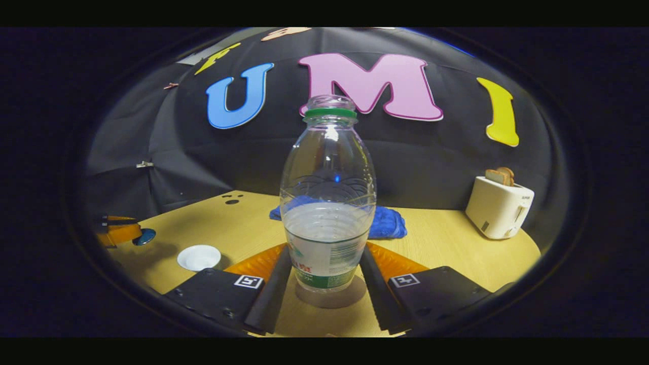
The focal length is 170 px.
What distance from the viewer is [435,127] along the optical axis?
1.259 feet

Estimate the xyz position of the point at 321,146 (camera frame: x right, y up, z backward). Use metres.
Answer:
(-0.002, 0.026, -0.090)

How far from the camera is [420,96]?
0.36 metres

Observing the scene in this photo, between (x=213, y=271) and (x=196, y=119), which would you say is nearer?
(x=213, y=271)

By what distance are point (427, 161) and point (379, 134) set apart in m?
0.18

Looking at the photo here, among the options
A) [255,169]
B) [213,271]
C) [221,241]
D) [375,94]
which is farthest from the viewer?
[255,169]

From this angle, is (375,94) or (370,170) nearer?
(370,170)

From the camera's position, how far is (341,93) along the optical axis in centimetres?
40.1

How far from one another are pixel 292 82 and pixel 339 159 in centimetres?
50.7

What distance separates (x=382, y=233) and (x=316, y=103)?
284 millimetres

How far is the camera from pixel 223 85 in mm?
387

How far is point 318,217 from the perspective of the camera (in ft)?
0.30

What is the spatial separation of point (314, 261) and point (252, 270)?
0.146 feet

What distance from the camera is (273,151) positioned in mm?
518

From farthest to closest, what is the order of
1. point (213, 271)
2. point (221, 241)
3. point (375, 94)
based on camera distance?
point (375, 94) → point (221, 241) → point (213, 271)

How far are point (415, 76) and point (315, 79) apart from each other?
32.0 centimetres

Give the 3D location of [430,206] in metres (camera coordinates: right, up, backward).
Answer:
(0.357, -0.075, -0.466)

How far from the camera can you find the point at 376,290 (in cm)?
7.6

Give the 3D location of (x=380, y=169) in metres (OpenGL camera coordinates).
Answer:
(0.166, 0.060, -0.467)

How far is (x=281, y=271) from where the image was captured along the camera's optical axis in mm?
95

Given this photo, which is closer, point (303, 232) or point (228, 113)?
point (303, 232)

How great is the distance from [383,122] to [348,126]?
39.0 cm

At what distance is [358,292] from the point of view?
152 millimetres
